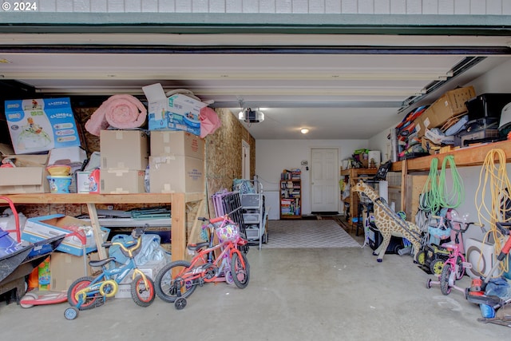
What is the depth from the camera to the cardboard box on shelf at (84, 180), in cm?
273.2
